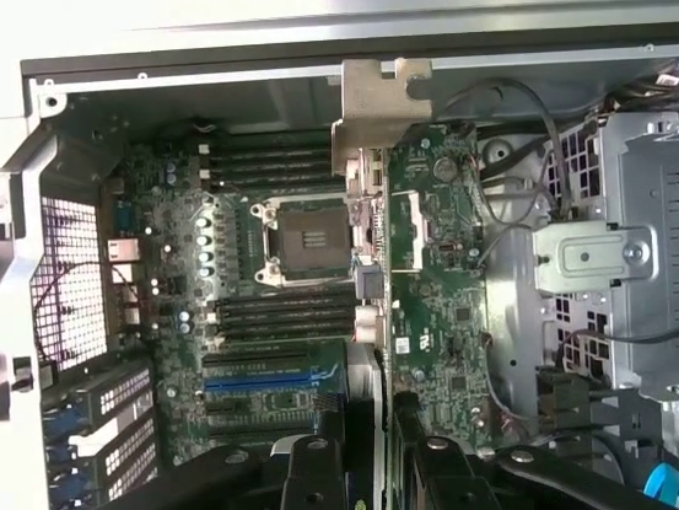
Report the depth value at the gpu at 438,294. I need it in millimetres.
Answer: roughly 410 mm
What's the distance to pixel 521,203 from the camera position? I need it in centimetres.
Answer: roughly 42.5 cm
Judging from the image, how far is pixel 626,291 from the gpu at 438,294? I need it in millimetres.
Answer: roughly 140 mm
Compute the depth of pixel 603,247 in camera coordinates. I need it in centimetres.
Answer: roughly 33.1 cm
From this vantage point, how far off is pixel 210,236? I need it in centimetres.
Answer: roughly 40.6 cm
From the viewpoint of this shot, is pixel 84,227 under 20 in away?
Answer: yes
